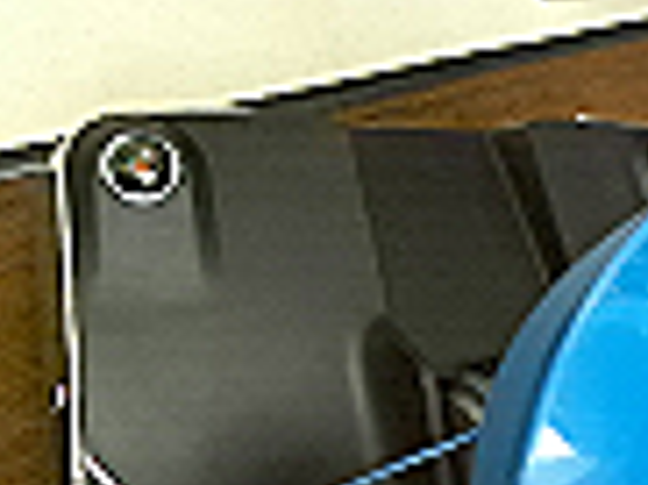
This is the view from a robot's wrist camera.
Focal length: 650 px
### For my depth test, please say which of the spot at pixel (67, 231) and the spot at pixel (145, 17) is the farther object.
spot at pixel (145, 17)

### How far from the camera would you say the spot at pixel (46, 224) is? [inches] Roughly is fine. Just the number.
20

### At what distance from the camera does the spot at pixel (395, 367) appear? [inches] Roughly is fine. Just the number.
18

